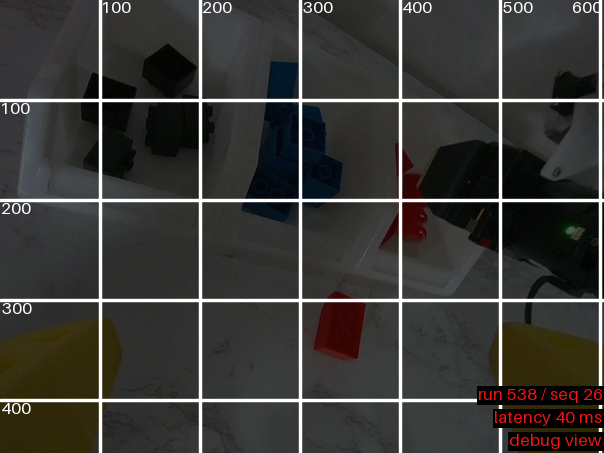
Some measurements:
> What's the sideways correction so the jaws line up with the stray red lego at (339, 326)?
Right by 0.028 metres.
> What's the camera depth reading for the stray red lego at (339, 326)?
0.302 metres.
